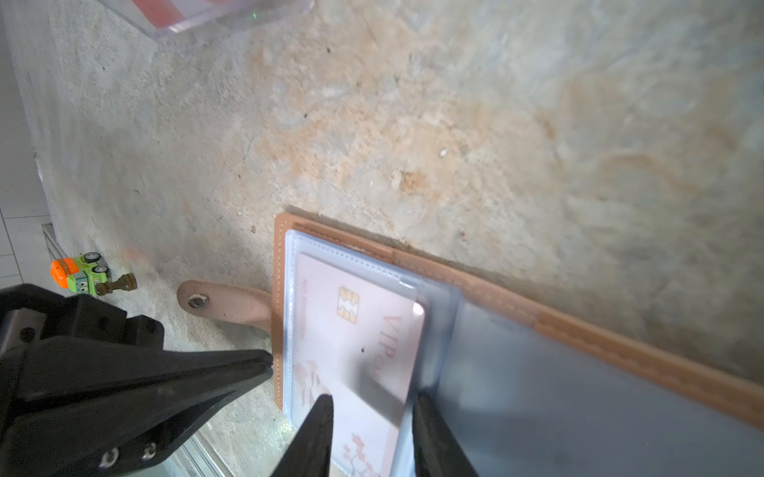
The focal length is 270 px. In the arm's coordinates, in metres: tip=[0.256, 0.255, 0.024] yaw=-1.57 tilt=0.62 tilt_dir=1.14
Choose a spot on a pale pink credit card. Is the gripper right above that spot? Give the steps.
Pale pink credit card: pixel (356, 325)
Where the gripper would land: (381, 394)
Gap right in the image ≈ -0.012 m
Gap up in the image ≈ 0.023 m
Image right, in the arm's axes = (cos(yaw), sin(yaw)) = (cos(-1.57), sin(-1.57)) = (0.001, -1.000)
Image up, in the arm's axes = (-sin(yaw), cos(yaw)) = (1.000, 0.001)
Move = gap right × image right + gap up × image up = -0.012 × (0.001, -1.000) + 0.023 × (1.000, 0.001) = (0.023, 0.012) m
Target = tip + move = (0.256, 0.255) + (0.023, 0.012) = (0.279, 0.267) m
Distance to move = √(0.023² + 0.012²) = 0.026 m
Lined up (within 0.02 m)? 0.026 ≥ 0.02, so no
